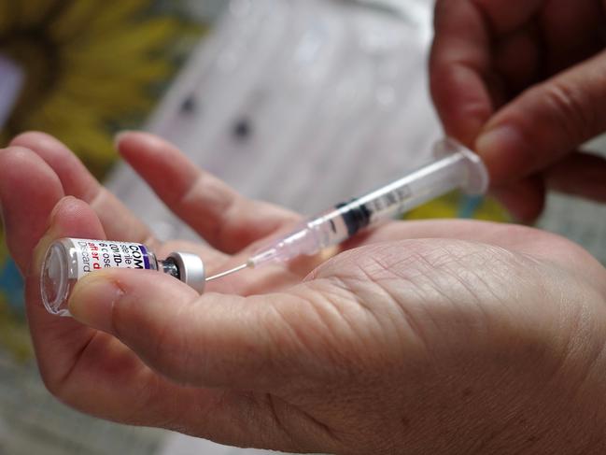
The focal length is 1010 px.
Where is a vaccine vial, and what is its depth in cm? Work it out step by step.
Pixel: (105, 257)
Edge pixels: (42, 272), (201, 261)
Size in the image = √((201 − 42)² + (272 − 261)²) = 159 px
True size ≈ 3.1 cm
Distance = focal length × true size ÷ size in the image = 1010 × 3.1 ÷ 159 = 19.7 cm
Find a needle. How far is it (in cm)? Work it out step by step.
Pixel: (228, 272)
Edge pixels: (206, 280), (247, 264)
Size in the image = √((247 − 206)² + (280 − 264)²) = 44 px
True size ≈ 1.0 cm
Distance = focal length × true size ÷ size in the image = 1010 × 1.0 ÷ 44 = 23.0 cm
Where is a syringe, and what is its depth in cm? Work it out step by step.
Pixel: (377, 206)
Edge pixels: (209, 278), (481, 161)
Size in the image = √((481 − 209)² + (278 − 161)²) = 296 px
True size ≈ 7.6 cm
Distance = focal length × true size ÷ size in the image = 1010 × 7.6 ÷ 296 = 25.9 cm
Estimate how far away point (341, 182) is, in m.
0.330
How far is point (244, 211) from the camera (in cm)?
26.7
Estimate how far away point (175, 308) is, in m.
0.179
